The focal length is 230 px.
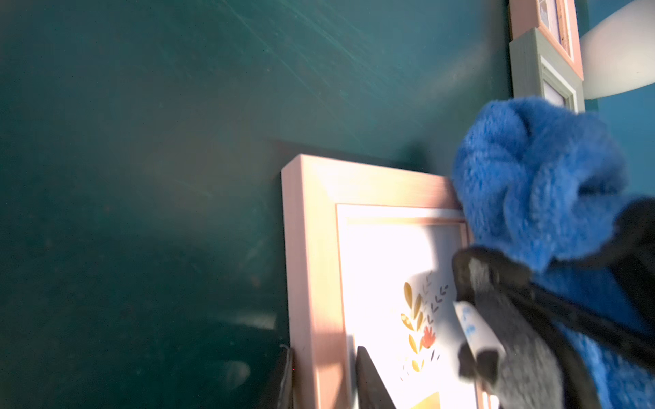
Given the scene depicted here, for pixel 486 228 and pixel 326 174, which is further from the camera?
pixel 486 228

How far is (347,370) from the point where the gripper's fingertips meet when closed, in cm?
1.5

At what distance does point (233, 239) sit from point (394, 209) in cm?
7.0

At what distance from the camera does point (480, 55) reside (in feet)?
0.660

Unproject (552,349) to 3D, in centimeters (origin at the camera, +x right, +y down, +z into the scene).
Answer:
(9.8, 5.5, 9.8)

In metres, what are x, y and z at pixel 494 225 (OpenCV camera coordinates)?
(0.079, 0.006, 0.107)

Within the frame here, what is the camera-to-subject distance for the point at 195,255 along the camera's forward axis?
0.083 metres

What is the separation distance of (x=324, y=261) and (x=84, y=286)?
74 millimetres

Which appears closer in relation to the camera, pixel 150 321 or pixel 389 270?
pixel 150 321

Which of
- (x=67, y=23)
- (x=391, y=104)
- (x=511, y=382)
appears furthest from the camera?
(x=391, y=104)

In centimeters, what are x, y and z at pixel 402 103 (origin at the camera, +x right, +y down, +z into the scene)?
(4.9, -6.5, 14.6)

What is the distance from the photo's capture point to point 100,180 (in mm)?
72

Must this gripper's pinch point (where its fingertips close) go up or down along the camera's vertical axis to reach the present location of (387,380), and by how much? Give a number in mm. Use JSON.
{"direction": "down", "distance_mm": 23}

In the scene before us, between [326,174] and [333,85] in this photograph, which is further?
[333,85]

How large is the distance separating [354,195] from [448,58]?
15.6cm

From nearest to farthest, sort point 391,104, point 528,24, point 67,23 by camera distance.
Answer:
point 67,23 → point 391,104 → point 528,24

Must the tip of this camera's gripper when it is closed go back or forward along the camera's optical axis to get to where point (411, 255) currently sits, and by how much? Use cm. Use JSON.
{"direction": "forward", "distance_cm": 2.5}

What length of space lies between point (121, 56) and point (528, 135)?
0.586 feet

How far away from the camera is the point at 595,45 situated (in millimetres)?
263

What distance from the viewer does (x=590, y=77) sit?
0.270m

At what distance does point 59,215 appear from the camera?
6.7cm

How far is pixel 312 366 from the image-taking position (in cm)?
7.9

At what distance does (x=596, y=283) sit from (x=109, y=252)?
17.9 centimetres

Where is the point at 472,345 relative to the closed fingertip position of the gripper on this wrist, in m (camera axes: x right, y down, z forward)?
(0.068, 0.007, 0.011)

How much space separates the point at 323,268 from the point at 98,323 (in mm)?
71

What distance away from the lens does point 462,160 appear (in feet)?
0.390

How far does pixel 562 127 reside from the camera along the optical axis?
0.103 m
